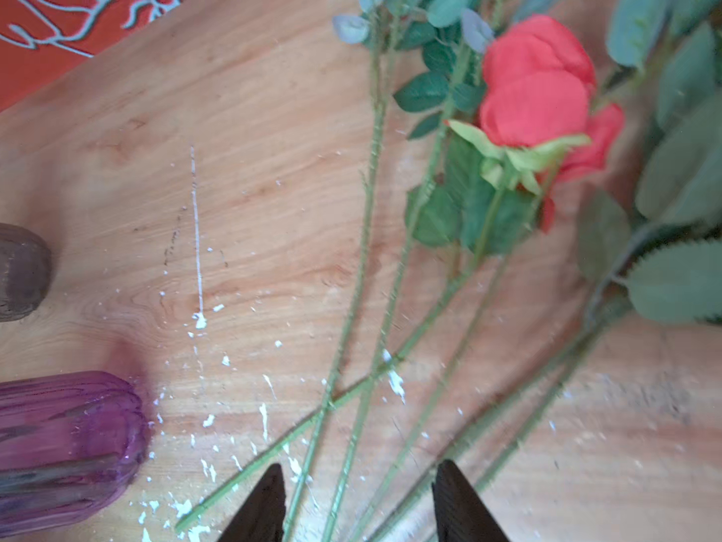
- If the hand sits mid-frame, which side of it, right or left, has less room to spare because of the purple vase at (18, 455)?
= left
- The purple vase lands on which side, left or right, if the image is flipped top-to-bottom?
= left
